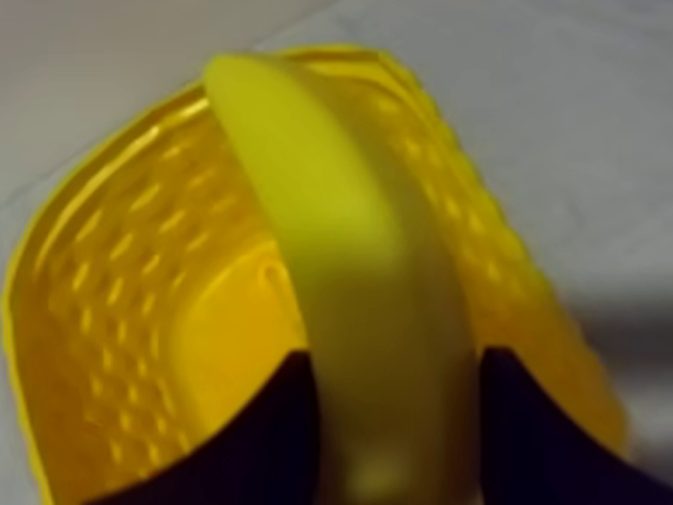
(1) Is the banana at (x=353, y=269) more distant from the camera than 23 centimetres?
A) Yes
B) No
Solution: B
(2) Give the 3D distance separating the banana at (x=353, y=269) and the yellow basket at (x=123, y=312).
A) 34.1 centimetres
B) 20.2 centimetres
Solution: B
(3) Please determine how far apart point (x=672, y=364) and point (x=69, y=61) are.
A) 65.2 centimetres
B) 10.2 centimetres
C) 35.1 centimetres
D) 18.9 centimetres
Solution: C
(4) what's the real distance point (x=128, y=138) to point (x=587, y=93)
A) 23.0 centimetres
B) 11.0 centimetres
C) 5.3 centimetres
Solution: A
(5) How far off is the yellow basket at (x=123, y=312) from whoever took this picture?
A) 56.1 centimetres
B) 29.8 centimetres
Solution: B
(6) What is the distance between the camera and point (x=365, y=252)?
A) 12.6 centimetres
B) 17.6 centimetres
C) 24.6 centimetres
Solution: A
